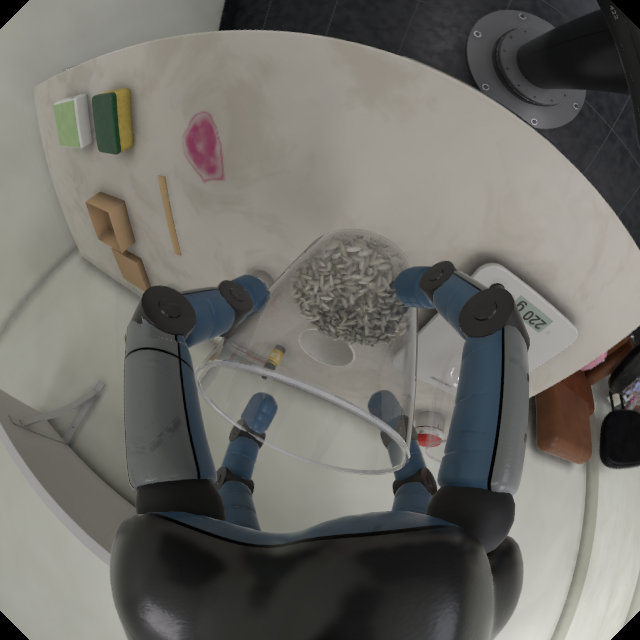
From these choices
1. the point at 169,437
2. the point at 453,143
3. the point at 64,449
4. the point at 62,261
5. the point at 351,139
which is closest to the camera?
the point at 169,437

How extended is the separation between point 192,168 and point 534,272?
0.402m

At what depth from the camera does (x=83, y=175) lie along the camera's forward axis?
324 millimetres

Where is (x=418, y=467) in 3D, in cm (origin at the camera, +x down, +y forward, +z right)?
(7.5, 11.1, 5.0)

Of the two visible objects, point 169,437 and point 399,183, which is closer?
point 169,437

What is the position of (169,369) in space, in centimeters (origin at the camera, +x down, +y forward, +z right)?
(1.1, 5.1, -3.4)

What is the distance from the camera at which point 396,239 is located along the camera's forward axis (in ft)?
0.796

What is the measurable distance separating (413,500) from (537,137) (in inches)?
10.07

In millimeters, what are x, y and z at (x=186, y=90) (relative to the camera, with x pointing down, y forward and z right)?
(-248, 177, -144)

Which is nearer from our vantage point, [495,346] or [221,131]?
[495,346]

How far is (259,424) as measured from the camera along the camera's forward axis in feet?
0.458

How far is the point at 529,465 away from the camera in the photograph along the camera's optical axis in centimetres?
59.6

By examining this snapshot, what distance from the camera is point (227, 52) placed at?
0.457ft

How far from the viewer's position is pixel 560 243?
0.533 ft

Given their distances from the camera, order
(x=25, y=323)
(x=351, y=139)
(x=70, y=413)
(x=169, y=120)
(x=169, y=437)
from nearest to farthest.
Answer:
(x=169, y=437)
(x=351, y=139)
(x=169, y=120)
(x=70, y=413)
(x=25, y=323)

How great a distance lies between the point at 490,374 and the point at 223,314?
7.9cm

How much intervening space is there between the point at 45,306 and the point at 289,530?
937 millimetres

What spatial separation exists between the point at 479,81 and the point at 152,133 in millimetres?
998

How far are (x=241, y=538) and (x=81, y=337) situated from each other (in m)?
0.787

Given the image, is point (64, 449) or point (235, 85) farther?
point (64, 449)

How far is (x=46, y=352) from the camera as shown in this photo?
1.418 ft

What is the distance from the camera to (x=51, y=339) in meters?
0.456

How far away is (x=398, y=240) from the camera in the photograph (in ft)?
0.796
